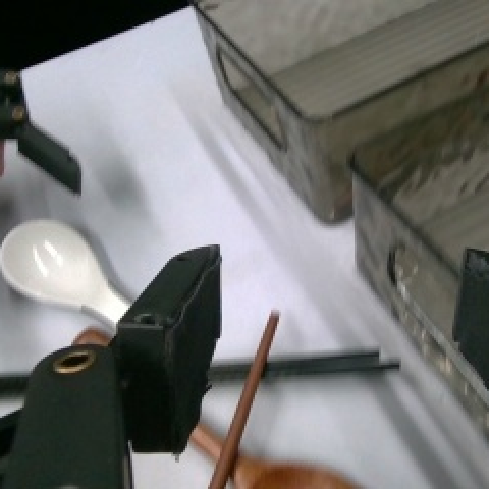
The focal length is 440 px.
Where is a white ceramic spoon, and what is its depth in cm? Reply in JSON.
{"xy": [47, 259], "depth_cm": 24.6}
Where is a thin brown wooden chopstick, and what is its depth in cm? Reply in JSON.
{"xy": [225, 465], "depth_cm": 17.4}
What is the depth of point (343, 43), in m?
0.35
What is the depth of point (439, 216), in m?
0.24
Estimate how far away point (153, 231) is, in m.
0.27
